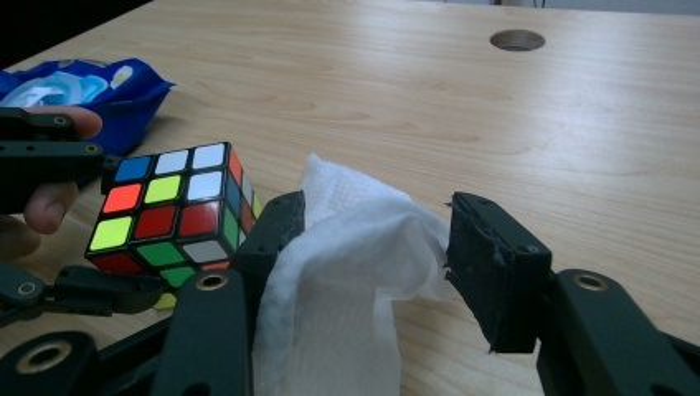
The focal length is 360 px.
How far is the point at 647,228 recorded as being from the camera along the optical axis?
0.613ft

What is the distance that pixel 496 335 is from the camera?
0.250 ft

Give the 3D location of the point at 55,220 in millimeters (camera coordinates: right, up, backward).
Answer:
(-146, -11, -177)

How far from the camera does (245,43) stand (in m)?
0.409

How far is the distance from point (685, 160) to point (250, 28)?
436 mm

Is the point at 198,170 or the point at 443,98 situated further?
the point at 443,98

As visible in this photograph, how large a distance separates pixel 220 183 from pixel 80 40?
0.484 meters

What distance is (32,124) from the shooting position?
6.77 inches

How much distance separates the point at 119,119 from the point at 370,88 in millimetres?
198

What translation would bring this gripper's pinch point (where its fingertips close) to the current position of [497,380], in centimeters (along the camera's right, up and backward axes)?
(5.2, -6.8, -3.4)

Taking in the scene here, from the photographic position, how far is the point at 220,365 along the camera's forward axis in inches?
1.91

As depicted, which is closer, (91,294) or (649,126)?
(91,294)

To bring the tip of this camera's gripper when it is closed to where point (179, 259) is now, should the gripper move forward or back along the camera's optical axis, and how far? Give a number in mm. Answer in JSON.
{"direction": "forward", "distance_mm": 42}

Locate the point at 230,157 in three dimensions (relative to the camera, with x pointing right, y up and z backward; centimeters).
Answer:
(-5.7, 1.9, -17.4)

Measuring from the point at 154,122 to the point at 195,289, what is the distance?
0.297 m

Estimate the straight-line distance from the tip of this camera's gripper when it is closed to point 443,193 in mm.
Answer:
118

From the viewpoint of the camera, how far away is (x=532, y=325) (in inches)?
2.88

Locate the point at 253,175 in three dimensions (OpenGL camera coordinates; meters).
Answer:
(-0.066, 0.015, -0.250)

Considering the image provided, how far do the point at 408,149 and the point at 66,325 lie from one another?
223mm

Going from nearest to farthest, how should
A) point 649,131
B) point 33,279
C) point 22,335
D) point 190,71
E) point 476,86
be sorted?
point 33,279, point 22,335, point 649,131, point 476,86, point 190,71

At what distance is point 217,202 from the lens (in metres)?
0.155

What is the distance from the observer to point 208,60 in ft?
1.278

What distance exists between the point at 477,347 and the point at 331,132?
179mm

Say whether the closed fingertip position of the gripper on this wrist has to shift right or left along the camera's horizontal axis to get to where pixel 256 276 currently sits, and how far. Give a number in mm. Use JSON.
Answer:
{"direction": "left", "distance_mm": 27}

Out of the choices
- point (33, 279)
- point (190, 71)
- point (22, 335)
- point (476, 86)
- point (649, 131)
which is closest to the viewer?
point (33, 279)

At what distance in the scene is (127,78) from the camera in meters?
0.271

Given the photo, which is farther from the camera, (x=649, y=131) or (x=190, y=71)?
(x=190, y=71)
